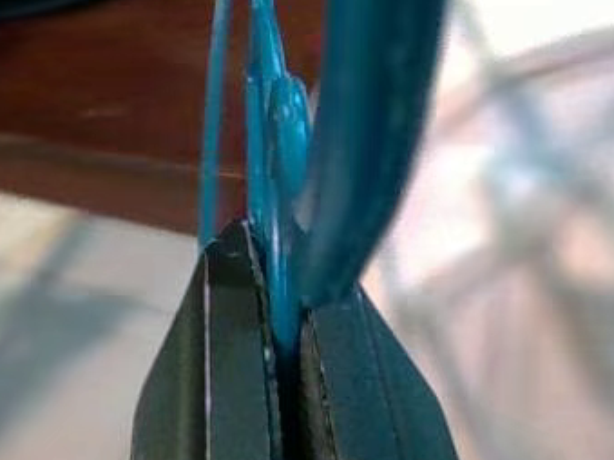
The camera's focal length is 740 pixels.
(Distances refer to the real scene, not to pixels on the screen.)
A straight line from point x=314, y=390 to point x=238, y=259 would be 20 mm long.
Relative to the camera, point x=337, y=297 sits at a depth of 74 mm.
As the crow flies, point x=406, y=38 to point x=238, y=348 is 35 mm.
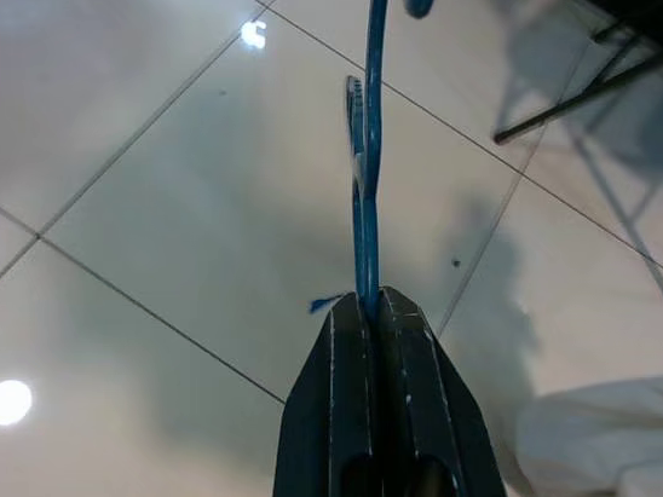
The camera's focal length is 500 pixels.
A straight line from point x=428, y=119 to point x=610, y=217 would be 382 mm long.
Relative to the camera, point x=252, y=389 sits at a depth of 703 mm.
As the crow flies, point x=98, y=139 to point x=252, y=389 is 481 mm.
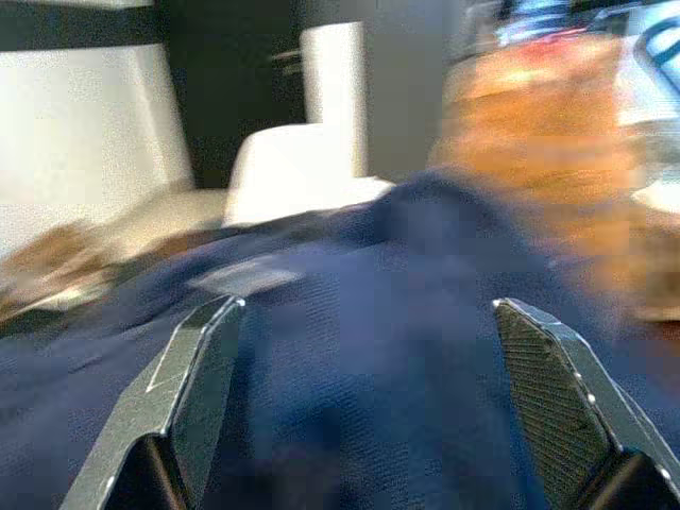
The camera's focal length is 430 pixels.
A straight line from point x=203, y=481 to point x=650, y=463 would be 74 mm long.
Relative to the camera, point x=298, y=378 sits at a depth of 108 mm.
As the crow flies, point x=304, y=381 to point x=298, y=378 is 2 mm.
